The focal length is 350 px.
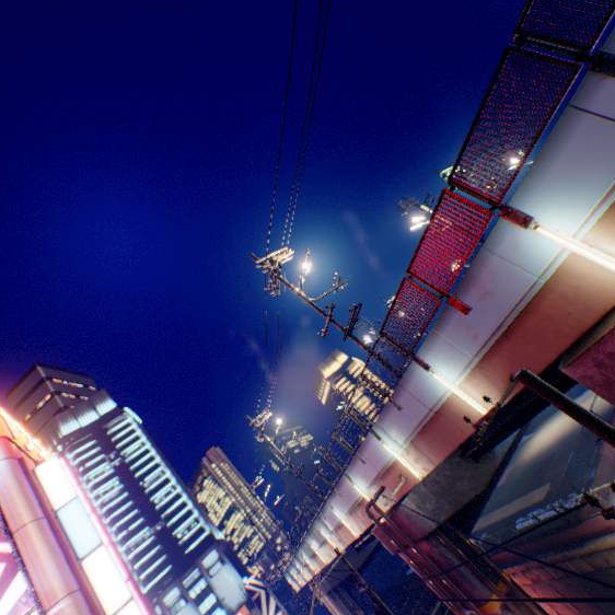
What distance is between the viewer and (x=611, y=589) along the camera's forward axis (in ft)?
64.9

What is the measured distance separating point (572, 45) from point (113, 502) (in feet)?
273

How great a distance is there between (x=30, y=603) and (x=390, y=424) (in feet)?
61.5

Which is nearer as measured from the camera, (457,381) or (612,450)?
(457,381)

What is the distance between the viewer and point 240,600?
58.5 meters

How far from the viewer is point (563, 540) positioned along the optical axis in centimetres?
2086

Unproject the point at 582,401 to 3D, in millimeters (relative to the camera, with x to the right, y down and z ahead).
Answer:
(28183, 9598, 35946)

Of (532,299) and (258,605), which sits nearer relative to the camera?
(532,299)

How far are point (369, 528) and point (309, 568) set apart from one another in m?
10.2

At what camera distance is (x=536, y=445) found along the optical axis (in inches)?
1508

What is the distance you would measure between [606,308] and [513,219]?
2340mm

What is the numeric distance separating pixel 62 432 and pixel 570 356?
90351 mm

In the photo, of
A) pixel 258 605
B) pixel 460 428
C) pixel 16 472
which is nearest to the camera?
pixel 460 428

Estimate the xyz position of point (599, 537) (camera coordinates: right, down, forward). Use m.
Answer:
(15.70, 12.41, 18.85)

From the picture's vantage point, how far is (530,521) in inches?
1068

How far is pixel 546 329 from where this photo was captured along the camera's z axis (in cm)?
751

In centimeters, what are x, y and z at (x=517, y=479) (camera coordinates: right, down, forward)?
(2161, 1779, 3610)

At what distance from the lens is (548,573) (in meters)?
22.7

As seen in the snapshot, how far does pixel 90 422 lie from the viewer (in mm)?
74994

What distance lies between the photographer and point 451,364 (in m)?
9.72

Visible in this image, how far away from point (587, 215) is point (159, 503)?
79.1 meters

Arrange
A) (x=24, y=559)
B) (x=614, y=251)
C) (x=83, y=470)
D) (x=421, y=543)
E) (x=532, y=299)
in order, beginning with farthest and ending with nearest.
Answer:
(x=83, y=470) > (x=24, y=559) > (x=421, y=543) > (x=532, y=299) > (x=614, y=251)

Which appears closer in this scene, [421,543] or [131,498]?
[421,543]
